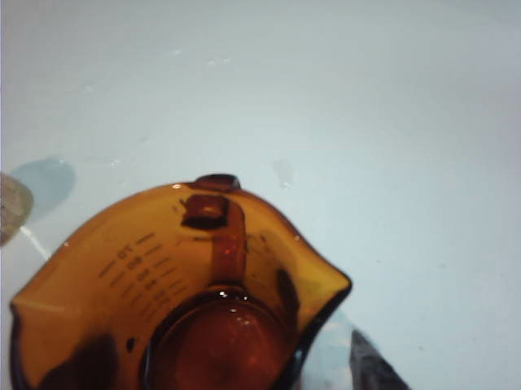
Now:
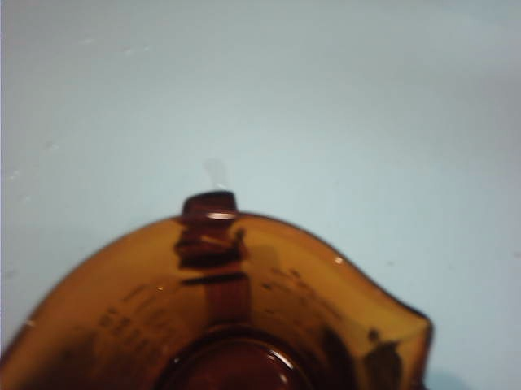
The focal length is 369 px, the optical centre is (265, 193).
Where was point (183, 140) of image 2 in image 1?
[255, 142]
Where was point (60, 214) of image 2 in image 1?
hidden
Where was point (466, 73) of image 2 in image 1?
out of view
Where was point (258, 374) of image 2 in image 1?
on the gripper
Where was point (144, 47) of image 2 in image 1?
[225, 60]
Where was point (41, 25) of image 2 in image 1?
[139, 38]
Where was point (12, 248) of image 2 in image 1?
hidden
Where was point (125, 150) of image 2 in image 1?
[206, 148]
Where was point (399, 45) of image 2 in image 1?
[466, 64]
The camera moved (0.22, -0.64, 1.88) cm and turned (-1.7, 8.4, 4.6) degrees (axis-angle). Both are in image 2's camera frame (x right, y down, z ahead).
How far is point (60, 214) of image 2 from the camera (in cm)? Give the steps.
In image 1: hidden, so can't triangulate
Depth ≈ 14.8 cm
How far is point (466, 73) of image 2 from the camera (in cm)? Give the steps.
In image 1: out of view, so can't triangulate
Depth ≈ 19.6 cm
